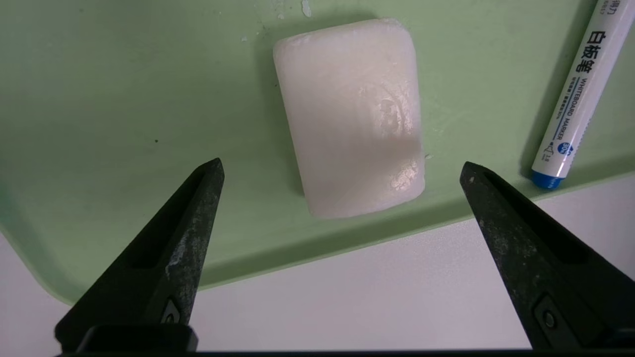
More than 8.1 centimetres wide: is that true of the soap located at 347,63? Nope
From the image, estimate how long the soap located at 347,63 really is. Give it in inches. 3.3 inches
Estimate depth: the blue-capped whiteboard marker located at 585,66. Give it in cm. 15.3 centimetres
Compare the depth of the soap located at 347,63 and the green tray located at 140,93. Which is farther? The green tray
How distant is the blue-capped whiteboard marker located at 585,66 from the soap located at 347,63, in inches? 4.7 inches
